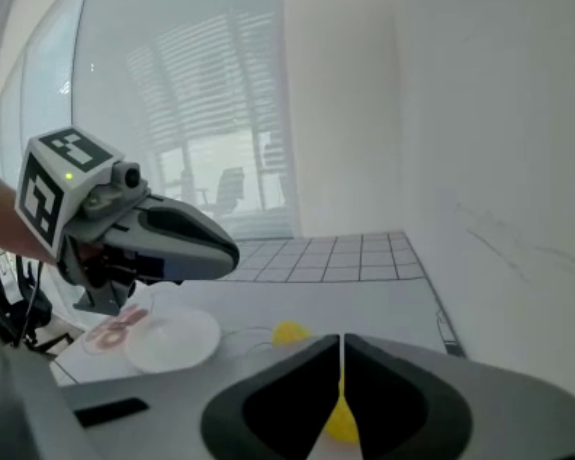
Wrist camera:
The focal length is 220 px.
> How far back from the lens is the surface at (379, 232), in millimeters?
531 mm.
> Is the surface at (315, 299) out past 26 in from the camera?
no
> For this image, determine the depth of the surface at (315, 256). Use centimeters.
That's 47.9 cm.
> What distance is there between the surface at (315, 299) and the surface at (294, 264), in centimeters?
Estimated: 13.9 cm.
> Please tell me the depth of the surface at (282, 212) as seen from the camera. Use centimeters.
Roughly 61.5 cm.
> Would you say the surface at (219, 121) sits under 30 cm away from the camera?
no
